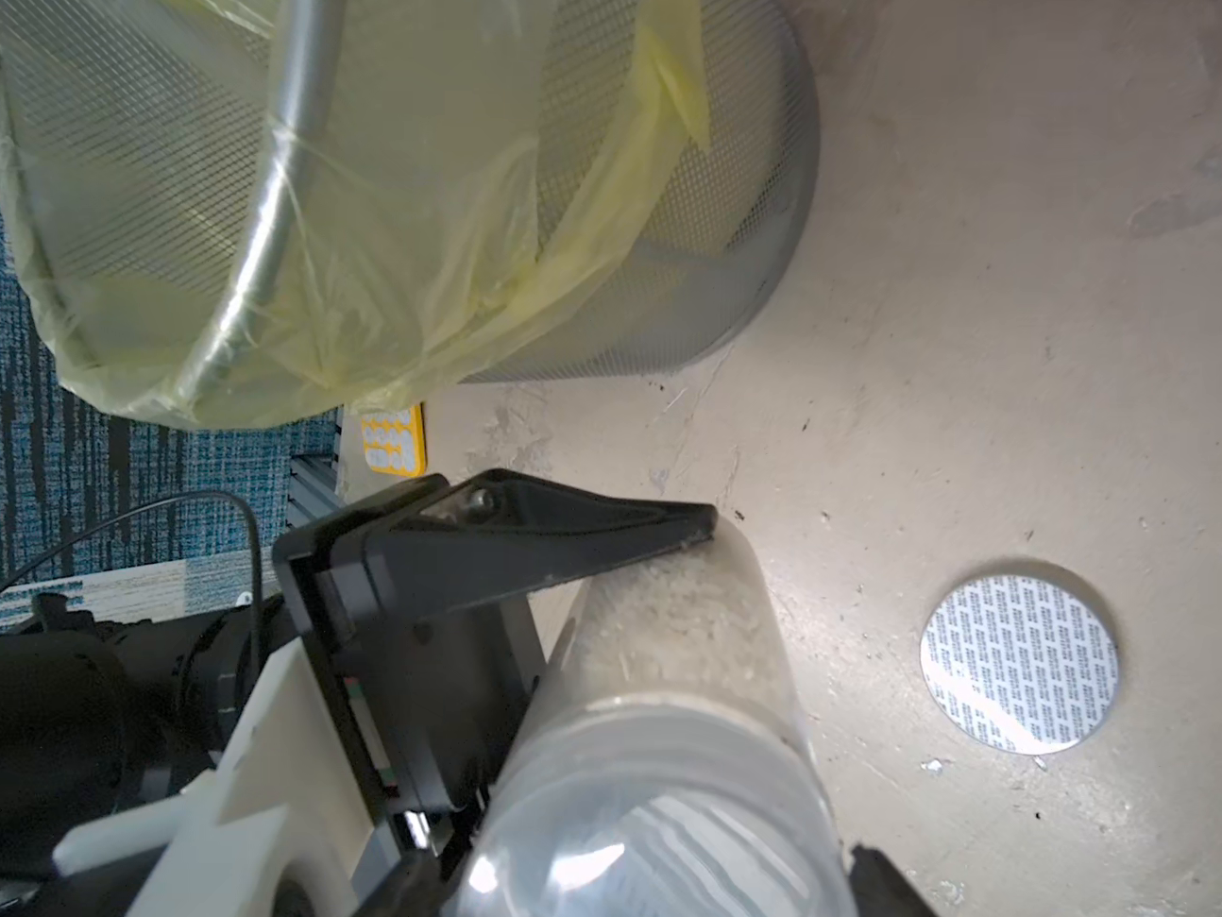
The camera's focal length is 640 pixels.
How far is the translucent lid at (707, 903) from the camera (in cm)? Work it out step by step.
Real size: about 5.3 cm
Opposite edges: (459, 903), (853, 903)
Size in the image = 853 - 459 = 394 px
Distance from the camera = focal length * real size / size in the image = 640 * 5.3 / 394 = 8.6 cm
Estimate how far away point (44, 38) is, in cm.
25.5
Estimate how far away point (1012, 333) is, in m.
0.300
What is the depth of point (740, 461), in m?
0.390
